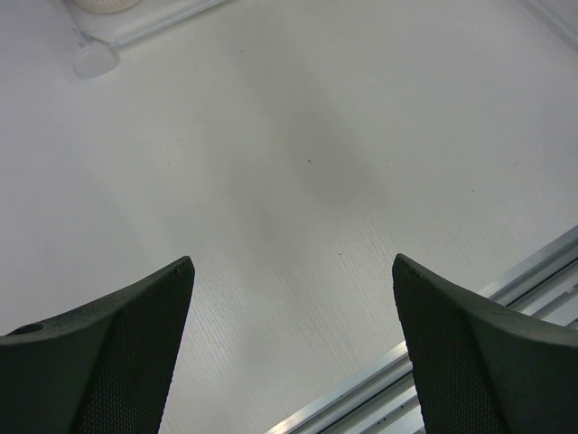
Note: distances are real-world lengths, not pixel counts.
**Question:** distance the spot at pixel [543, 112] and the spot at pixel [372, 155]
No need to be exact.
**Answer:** approx. 21cm

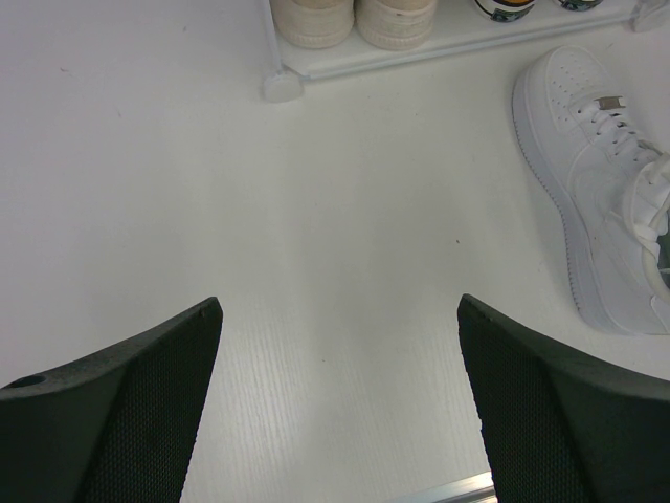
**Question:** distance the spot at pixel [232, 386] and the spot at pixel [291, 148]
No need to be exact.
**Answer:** approx. 23cm

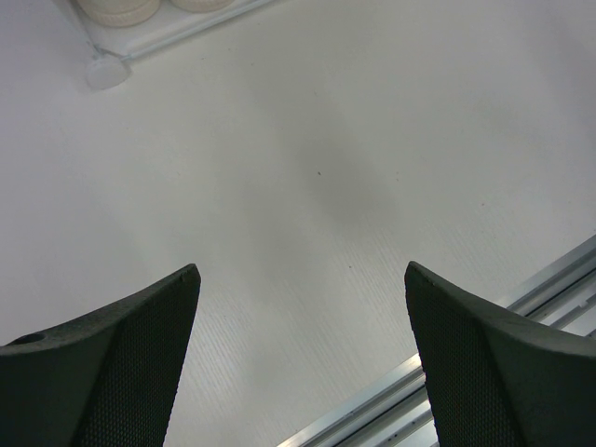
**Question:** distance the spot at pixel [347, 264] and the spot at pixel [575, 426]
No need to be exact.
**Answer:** approx. 30cm

